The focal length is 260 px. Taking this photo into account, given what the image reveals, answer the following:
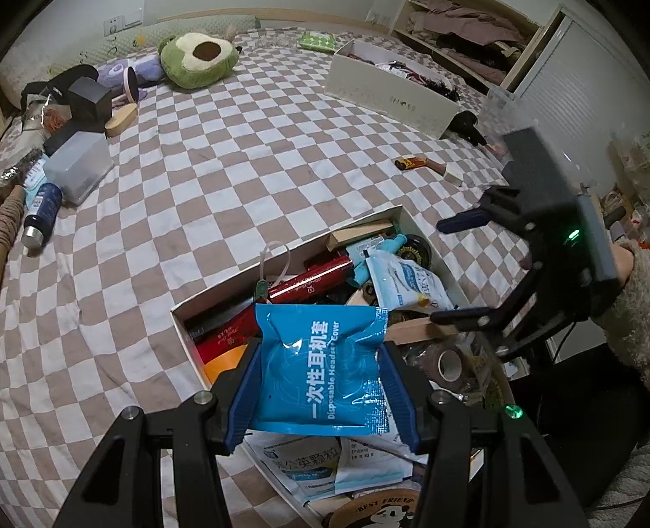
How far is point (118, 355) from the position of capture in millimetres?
178

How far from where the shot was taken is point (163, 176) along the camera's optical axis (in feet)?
0.988

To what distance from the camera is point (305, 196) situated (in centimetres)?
33.6

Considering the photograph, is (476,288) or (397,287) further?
(476,288)

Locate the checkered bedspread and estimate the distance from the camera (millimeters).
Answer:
(195, 182), 308 millimeters

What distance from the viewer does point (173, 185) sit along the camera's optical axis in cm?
29.8

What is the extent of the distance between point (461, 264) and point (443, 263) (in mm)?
95

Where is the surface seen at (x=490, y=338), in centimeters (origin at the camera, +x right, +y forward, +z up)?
(12.2, 15.6, -5.2)

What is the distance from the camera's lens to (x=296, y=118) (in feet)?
1.432

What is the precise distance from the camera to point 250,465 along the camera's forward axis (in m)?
0.168

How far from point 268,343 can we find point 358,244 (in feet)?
0.578

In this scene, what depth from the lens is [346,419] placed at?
9.5cm

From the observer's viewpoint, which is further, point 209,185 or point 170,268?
point 209,185

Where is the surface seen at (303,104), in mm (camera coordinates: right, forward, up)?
(-43, 471, 340)

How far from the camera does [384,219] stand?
30.2cm

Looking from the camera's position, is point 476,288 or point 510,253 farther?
point 510,253

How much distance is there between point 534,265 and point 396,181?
0.945 feet

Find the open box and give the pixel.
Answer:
(182, 326)

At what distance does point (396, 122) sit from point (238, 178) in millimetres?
423

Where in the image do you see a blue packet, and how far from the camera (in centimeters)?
(321, 368), 10.5 centimeters
